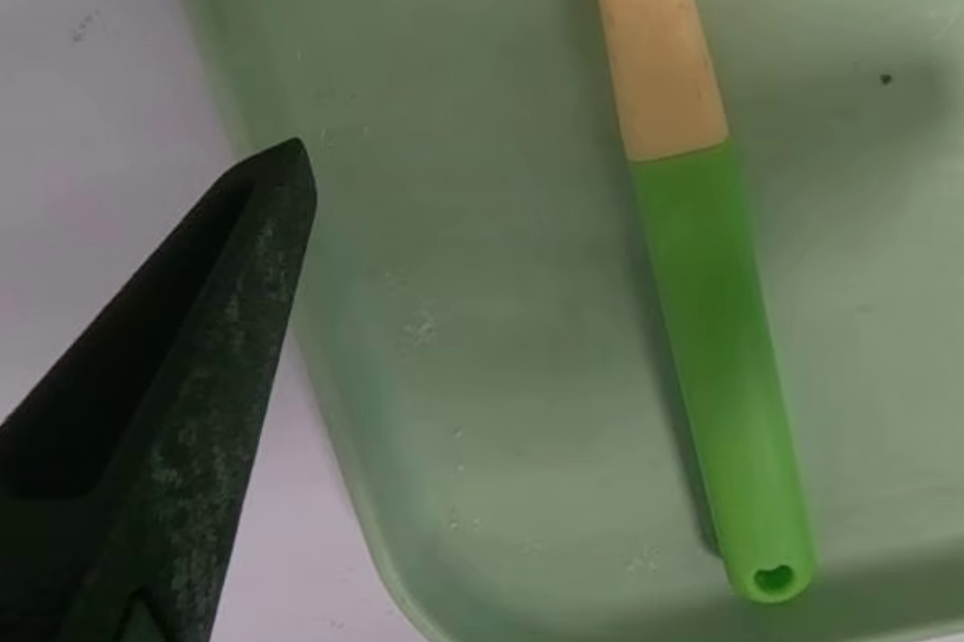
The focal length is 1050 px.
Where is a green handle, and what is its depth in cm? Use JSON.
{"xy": [688, 186], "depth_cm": 14.0}
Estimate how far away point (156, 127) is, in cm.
15.1
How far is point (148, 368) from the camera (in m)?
0.085
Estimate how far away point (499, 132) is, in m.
0.150
